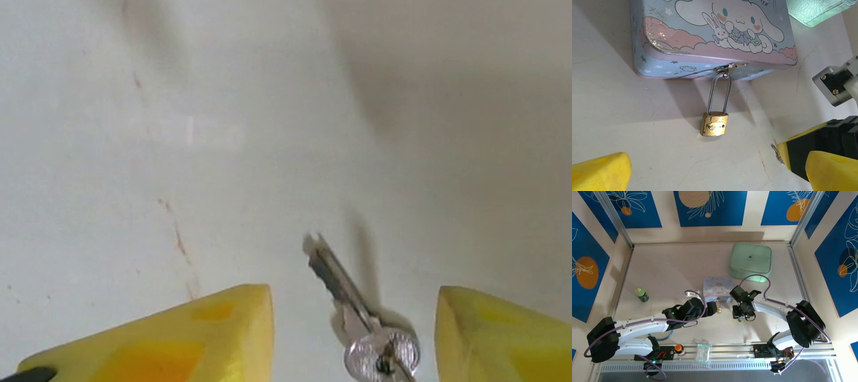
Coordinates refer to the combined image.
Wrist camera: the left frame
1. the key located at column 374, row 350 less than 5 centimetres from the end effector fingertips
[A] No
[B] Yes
[B]
